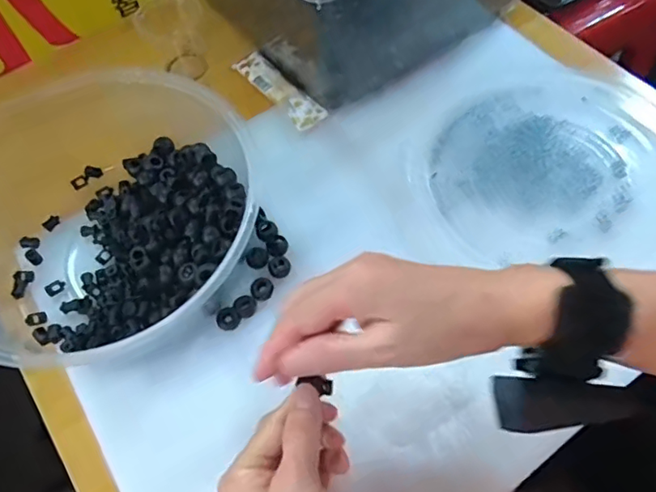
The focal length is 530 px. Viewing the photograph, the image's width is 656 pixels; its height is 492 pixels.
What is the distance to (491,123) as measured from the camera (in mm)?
507

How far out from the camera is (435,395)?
0.393 meters

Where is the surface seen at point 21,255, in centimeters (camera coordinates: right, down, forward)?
(-26.5, 0.8, 46.1)

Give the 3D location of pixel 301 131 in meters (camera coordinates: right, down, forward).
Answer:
(-0.025, -0.110, 0.512)

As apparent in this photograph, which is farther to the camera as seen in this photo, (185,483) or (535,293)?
(185,483)

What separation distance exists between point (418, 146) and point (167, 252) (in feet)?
0.798

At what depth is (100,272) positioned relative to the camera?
44.9 cm

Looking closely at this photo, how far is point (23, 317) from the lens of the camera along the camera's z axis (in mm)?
435

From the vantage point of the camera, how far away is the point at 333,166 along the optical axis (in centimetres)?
49.2

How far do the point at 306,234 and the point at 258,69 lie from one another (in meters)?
0.209

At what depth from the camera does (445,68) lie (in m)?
0.541

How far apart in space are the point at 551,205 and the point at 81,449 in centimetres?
42.3

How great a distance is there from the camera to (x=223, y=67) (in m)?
0.582

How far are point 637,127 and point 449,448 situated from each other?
34.2cm

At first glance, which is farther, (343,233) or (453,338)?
(343,233)

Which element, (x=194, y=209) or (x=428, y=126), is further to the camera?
(x=428, y=126)

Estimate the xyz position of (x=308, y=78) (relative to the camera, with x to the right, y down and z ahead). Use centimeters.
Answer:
(-1.9, -16.8, 53.3)

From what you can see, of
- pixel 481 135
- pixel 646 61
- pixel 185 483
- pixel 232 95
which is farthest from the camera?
pixel 646 61

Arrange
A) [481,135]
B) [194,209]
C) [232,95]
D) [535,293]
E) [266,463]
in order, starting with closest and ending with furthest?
[535,293] → [266,463] → [194,209] → [481,135] → [232,95]

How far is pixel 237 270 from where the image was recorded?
0.441 m

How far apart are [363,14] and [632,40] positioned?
453 mm

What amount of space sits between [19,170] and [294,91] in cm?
26.7

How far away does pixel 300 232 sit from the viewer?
18.05 inches
